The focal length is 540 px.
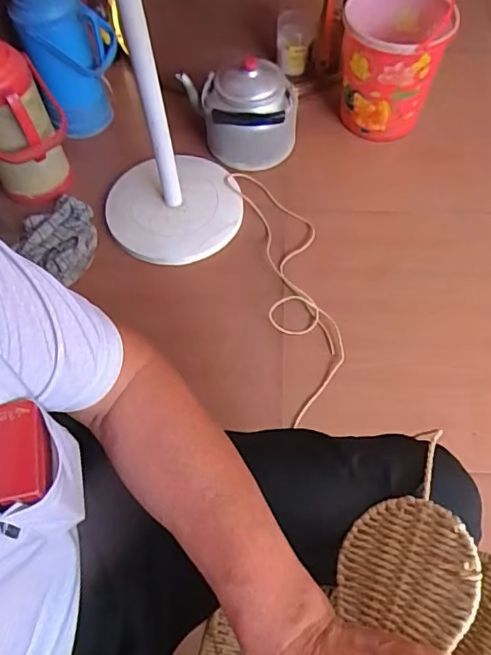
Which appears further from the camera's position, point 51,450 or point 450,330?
point 450,330

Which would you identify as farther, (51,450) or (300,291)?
(300,291)

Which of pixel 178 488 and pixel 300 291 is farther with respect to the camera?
pixel 300 291

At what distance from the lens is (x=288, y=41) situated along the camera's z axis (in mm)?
1298

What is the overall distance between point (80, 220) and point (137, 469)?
83.9 centimetres

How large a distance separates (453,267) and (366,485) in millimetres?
815

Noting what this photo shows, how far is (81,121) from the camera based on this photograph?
3.887ft

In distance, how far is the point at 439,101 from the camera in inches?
51.57

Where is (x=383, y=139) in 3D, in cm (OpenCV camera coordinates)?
(32.2, -43.9, 127.5)

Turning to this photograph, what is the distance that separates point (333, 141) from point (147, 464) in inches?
41.54

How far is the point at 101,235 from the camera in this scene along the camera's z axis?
1.144 m

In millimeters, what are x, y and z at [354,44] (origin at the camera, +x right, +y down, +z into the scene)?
(216, -562, 1093)

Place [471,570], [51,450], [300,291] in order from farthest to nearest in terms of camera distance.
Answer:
[300,291], [471,570], [51,450]

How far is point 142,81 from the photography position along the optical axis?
0.889 metres

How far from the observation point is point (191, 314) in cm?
104.3

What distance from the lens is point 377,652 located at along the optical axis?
33.1cm

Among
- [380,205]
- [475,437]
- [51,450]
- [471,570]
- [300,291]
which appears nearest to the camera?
[51,450]

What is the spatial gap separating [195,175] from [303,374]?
0.494 meters

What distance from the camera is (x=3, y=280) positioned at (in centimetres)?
31.1

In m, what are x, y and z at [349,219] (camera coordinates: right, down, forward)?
(0.224, -0.231, 1.169)

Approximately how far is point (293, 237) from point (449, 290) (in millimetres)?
343

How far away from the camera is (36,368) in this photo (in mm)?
332

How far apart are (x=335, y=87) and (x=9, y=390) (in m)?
1.193
